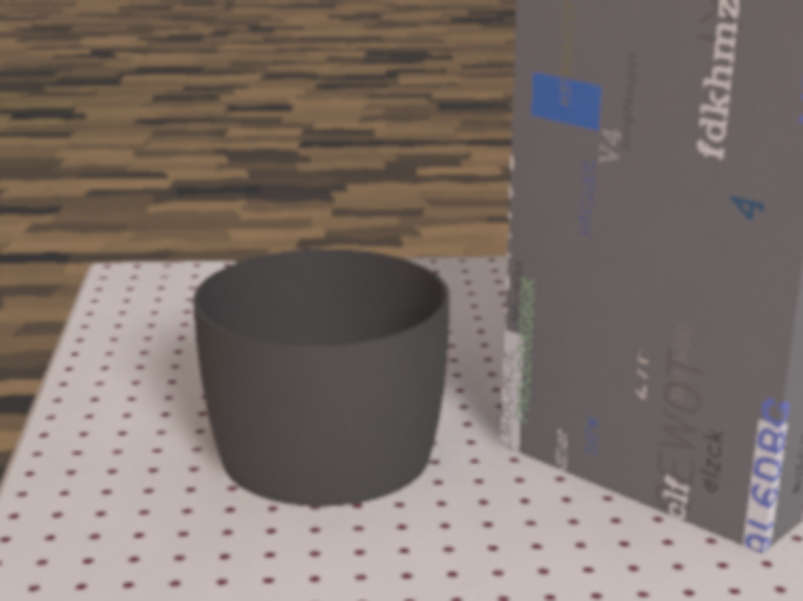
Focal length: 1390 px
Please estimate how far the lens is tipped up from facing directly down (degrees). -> 67 deg.
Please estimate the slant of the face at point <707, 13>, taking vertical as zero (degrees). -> 0 deg.
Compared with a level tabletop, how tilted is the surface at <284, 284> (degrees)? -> 89 deg.
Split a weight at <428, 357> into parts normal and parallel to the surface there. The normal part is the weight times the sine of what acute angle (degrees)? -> 2 deg.
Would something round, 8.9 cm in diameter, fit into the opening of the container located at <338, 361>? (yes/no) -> No.
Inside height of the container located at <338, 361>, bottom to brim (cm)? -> 3.8 cm.
